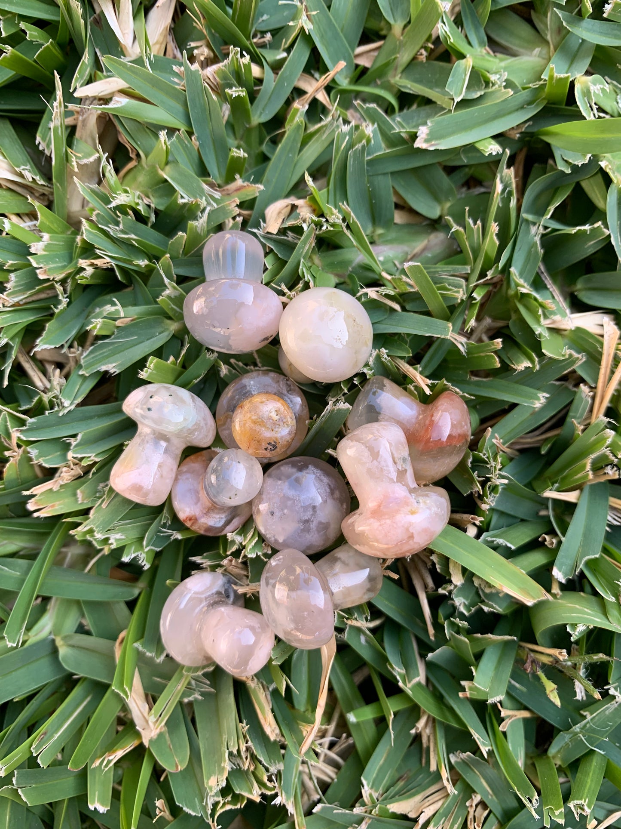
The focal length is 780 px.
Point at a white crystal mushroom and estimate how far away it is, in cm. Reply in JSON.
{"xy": [159, 440], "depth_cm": 17.4}
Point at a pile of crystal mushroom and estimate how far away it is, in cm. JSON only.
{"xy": [279, 469], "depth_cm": 17.3}
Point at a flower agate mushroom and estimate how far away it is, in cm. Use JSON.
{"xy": [387, 494], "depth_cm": 16.4}
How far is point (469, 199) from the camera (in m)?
0.191
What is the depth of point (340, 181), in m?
0.188
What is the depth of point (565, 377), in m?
0.192
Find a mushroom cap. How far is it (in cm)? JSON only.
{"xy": [171, 413], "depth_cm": 17.0}
